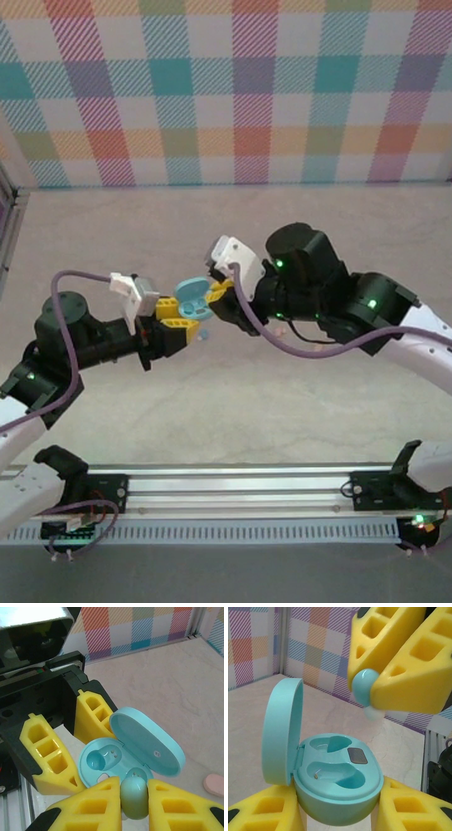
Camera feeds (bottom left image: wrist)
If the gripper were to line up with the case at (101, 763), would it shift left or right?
Left
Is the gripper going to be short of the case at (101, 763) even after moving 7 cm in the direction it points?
No
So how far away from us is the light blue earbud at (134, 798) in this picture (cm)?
8.2 cm
